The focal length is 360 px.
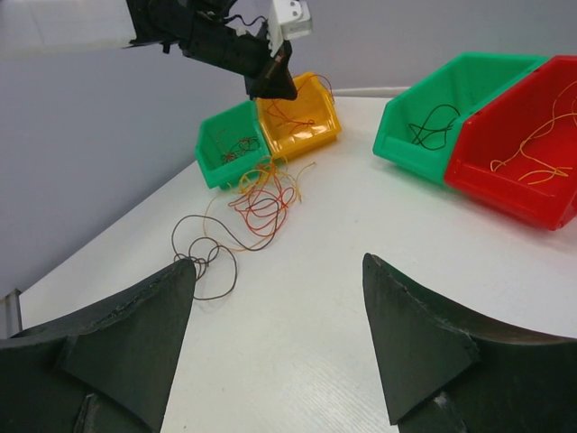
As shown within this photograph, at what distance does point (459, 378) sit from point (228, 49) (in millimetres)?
509

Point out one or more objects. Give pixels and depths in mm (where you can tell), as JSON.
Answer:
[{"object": "small green bin", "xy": [221, 145], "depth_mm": 728}, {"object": "dark wire", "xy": [206, 262]}]

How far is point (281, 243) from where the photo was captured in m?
0.462

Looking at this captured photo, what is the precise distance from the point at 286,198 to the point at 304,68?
1.435 feet

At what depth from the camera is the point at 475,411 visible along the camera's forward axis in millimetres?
63

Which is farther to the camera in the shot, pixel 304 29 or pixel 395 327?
pixel 304 29

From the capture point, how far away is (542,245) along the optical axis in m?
0.316

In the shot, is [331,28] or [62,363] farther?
[331,28]

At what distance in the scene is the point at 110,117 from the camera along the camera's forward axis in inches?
27.05

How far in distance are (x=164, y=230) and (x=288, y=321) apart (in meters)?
0.337

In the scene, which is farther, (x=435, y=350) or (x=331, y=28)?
(x=331, y=28)

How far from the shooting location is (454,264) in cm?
33.7

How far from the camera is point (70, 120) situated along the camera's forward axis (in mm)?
649

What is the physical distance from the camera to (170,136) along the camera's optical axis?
769 millimetres

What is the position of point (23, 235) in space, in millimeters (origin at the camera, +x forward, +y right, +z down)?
(652, -493, 31)

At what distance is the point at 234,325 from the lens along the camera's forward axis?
0.389 metres

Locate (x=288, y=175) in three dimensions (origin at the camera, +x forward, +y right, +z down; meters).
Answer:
(0.580, -0.002, -0.071)

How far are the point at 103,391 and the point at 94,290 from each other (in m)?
0.555
